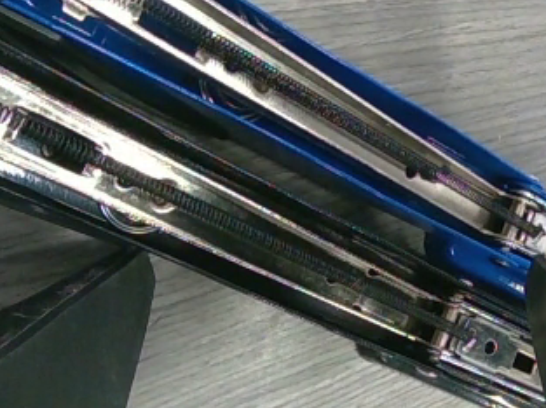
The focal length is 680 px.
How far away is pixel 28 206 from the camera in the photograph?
0.413 feet

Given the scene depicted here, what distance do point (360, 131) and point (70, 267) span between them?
2.70 inches

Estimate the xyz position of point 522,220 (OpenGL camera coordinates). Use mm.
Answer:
(66, -4, -175)

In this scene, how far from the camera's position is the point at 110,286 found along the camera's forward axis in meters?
0.129

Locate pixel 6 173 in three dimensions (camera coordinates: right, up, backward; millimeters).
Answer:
(-45, 5, -121)

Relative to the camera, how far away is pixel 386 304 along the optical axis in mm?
162

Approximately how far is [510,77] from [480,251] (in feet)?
0.208

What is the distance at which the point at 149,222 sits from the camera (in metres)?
0.133

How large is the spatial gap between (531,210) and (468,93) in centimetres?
4.1

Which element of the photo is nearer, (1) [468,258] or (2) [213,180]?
(2) [213,180]

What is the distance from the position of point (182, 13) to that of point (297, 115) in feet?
0.105

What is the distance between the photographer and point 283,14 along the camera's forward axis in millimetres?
165

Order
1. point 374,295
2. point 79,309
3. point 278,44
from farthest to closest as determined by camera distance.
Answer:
point 374,295, point 278,44, point 79,309

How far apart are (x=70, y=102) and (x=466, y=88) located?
116 mm

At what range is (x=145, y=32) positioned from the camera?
4.86 inches

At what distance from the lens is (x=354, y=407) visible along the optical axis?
192 mm

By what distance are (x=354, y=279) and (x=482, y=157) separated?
0.148 feet

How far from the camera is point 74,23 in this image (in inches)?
4.75

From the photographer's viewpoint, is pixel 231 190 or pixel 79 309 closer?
pixel 79 309

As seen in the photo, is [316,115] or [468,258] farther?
[468,258]

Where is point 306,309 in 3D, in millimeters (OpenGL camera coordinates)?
(8, -23, -153)

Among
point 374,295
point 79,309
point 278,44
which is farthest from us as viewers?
point 374,295

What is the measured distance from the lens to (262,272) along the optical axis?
0.473 ft
